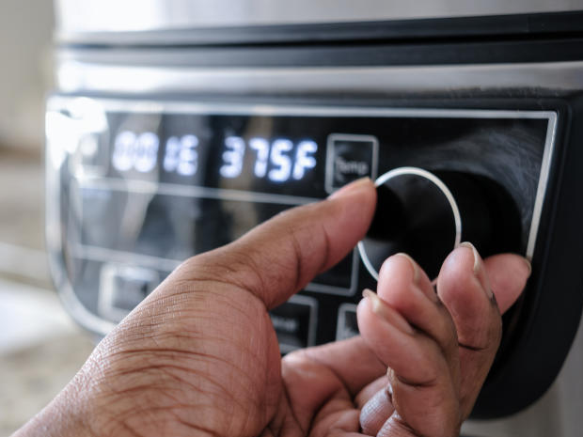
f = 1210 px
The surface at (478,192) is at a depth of 38.3 cm.
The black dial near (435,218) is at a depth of 38.8 cm.
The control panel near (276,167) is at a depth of 43.2 cm.
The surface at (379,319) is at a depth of 32.7 cm.
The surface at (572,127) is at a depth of 36.8 cm.
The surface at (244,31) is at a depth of 43.6 cm.
